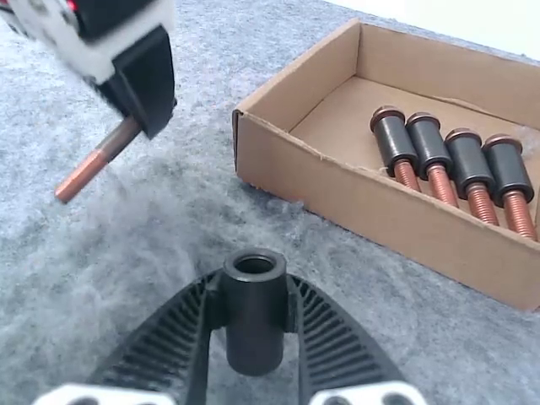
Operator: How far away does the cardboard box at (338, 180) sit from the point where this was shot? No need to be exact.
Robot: 0.17 meters
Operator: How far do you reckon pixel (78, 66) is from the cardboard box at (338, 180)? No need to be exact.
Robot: 0.11 meters
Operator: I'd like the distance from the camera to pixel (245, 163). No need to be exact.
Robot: 0.19 meters
